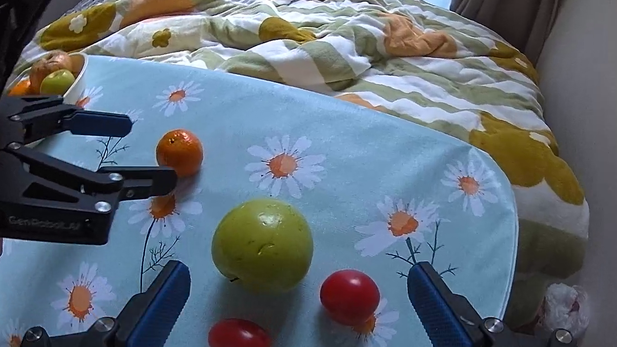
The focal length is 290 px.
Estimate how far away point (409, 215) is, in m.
0.190
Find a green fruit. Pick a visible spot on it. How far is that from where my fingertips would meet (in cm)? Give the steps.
Where the fingertips would meet: at (298, 266), depth ≈ 12.9 cm
Green fruit: at (263, 246), depth ≈ 12.9 cm
Forward = object depth - fingertip depth = 12.9 - 12.9 = 0.0 cm
Right of the fingertips ≈ -1.6 cm
Down from the fingertips ≈ -0.9 cm
Straight-line distance = sqrt(forward^2 + right^2 + down^2) = sqrt(0.0^2 + (-1.6)^2 + (-0.9)^2) = 1.8 cm
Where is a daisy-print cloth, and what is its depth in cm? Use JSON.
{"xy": [387, 191], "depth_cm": 20.1}
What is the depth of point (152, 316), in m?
0.079
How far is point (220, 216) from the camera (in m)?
0.193
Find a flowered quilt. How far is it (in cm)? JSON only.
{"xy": [384, 51], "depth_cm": 61.6}
